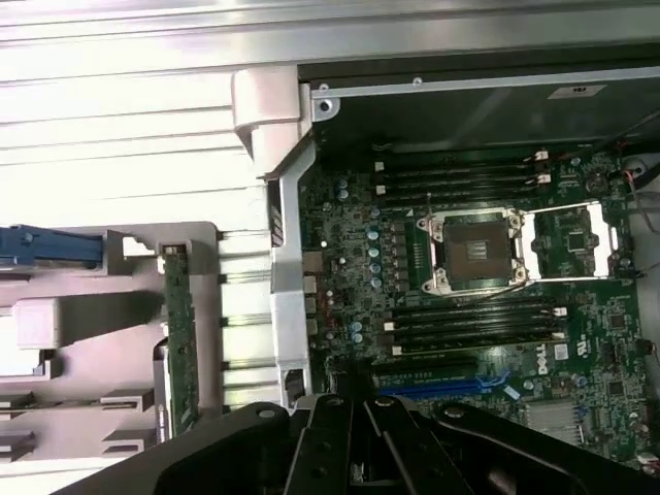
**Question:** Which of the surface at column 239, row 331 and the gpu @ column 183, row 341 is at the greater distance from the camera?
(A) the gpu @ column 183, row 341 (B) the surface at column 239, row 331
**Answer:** B

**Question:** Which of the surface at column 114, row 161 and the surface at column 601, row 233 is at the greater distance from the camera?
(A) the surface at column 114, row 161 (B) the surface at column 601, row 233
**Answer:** A

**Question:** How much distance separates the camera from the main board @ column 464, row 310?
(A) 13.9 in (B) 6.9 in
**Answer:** A

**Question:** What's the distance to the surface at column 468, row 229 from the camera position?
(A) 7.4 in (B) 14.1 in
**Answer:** B

